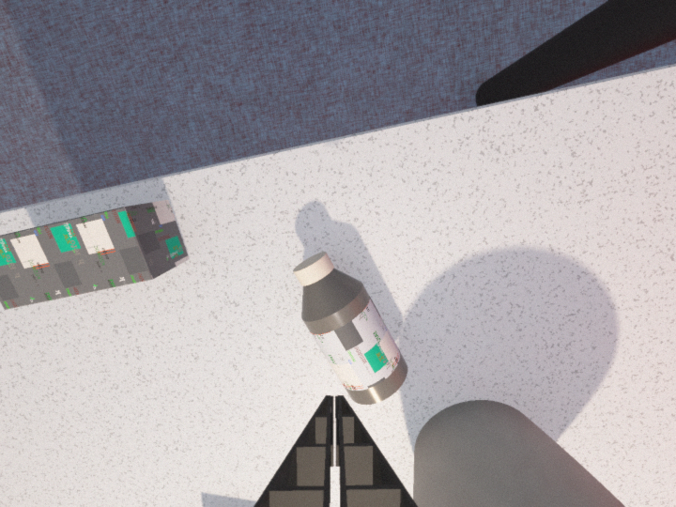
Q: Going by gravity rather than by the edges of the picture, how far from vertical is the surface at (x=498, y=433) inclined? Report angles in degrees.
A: 12°
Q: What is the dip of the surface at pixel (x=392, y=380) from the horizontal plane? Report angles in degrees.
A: 34°
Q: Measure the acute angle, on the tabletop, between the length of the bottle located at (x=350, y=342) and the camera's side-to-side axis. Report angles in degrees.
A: 62°
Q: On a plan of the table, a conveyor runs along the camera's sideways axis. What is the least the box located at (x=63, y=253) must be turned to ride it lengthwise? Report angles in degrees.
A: 12°
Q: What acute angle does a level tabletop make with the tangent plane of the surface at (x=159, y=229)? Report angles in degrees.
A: 90°
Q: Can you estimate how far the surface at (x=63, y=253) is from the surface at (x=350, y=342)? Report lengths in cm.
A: 21.5 centimeters
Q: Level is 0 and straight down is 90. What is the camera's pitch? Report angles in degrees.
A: 75°
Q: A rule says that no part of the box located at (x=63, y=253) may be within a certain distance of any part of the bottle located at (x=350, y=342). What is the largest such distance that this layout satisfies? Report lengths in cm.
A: 9.8 centimeters
